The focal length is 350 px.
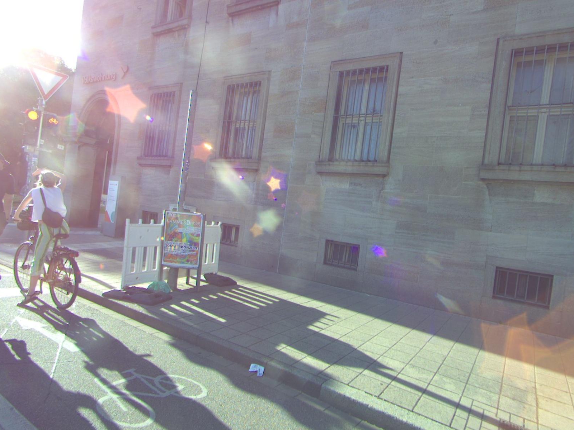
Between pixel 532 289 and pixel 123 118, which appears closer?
pixel 532 289

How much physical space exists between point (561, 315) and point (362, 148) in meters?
4.47

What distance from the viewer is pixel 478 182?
608 centimetres

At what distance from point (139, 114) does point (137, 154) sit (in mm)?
1271

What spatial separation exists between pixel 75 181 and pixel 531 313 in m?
15.2

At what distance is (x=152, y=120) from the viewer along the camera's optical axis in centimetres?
1173

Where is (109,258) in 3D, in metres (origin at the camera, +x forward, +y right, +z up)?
(8.70, -4.20, -1.00)

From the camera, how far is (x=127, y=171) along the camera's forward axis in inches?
481

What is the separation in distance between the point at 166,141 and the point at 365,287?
7.41m

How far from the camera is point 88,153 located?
14515 mm

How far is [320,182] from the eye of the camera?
7.93 m

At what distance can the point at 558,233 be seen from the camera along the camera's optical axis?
17.6ft

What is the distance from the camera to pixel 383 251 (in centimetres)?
697

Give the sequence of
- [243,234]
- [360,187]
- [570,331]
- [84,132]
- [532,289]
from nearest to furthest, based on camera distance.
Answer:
1. [570,331]
2. [532,289]
3. [360,187]
4. [243,234]
5. [84,132]

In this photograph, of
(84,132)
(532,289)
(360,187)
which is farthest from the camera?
(84,132)

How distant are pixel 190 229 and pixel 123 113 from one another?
8.51 m

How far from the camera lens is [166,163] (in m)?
10.9

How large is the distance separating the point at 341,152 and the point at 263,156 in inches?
79.6

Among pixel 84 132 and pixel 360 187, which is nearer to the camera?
pixel 360 187

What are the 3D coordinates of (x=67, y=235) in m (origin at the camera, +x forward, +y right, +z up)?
(5.06, -2.99, -0.28)

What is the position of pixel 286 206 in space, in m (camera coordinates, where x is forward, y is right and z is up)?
(8.37, 0.01, 0.19)

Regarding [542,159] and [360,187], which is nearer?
[542,159]

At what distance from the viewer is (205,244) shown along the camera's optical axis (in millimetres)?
6097
